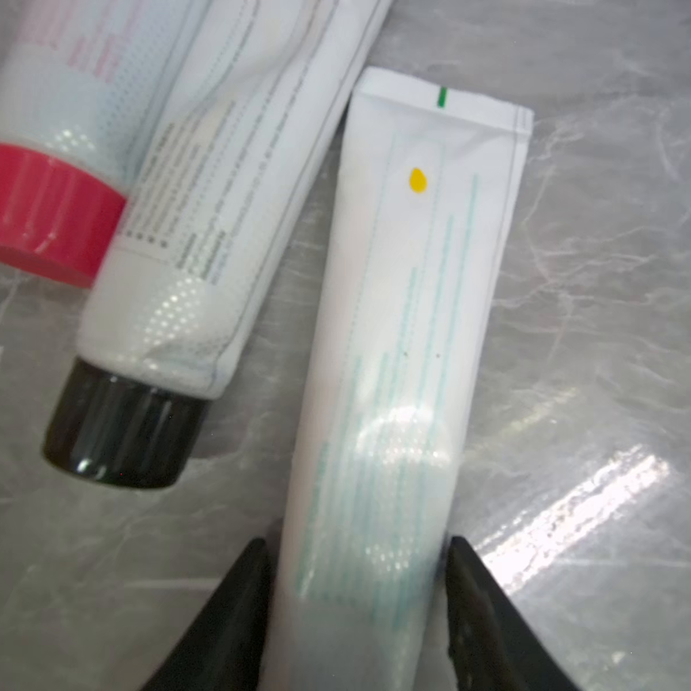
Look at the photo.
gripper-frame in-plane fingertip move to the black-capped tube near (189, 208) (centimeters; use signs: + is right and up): -4, 7
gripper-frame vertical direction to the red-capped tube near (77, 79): up
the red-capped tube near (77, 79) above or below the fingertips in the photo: above
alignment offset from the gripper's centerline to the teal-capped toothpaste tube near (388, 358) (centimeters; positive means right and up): 1, 4
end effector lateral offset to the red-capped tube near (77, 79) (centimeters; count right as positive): -6
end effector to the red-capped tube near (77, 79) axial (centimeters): 3
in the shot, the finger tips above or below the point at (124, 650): above
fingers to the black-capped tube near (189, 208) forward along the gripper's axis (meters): 0.02
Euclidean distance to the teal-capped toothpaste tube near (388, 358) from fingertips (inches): 2
